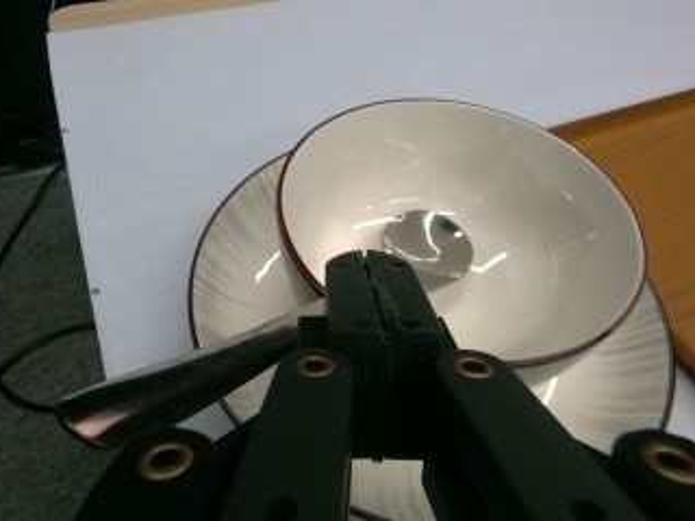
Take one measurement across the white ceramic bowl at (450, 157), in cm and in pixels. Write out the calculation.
Actual size ~ 11.3 cm
Opposite edges: (293, 153), (638, 291)
Apparent size = sqrt((638 - 293)**2 + (291 - 153)**2) = 372 px
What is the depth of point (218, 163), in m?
0.276
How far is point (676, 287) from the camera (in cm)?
22.7
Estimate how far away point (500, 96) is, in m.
0.333
